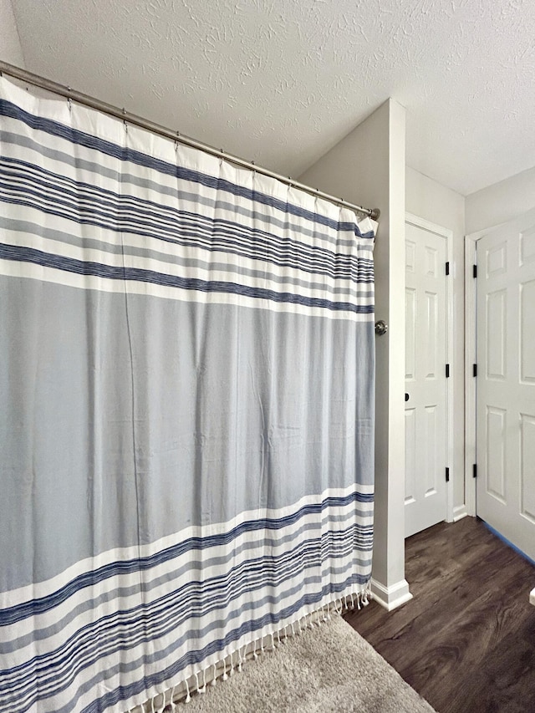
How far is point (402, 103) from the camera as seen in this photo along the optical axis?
157 centimetres

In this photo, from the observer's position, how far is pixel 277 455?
1308 millimetres

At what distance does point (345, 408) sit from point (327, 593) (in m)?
0.87

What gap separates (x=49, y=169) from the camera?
870mm

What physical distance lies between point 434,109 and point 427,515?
97.7 inches

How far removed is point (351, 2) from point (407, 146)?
99cm

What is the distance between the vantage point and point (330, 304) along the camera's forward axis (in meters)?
1.48

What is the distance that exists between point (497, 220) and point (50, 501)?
2.99 m

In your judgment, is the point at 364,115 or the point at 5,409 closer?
the point at 5,409

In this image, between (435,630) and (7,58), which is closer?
(7,58)

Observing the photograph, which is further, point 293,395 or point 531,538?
point 531,538

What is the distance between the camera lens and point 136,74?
1.41 meters

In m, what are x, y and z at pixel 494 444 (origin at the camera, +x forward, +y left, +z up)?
(2.25, -1.62, -0.63)

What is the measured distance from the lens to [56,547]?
0.86m

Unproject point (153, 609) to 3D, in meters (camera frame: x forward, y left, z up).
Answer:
(1.02, 0.37, -0.82)

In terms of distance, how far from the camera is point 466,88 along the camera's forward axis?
1.47 metres

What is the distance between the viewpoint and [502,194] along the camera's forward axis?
2246mm

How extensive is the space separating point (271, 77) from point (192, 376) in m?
1.39

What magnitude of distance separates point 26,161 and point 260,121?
131 centimetres

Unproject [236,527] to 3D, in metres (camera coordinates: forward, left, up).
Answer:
(1.21, 0.12, -0.65)

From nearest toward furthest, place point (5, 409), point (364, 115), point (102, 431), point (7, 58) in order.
point (5, 409), point (102, 431), point (7, 58), point (364, 115)

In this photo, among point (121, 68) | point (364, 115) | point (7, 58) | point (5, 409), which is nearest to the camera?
point (5, 409)

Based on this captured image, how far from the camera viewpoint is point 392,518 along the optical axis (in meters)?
1.57
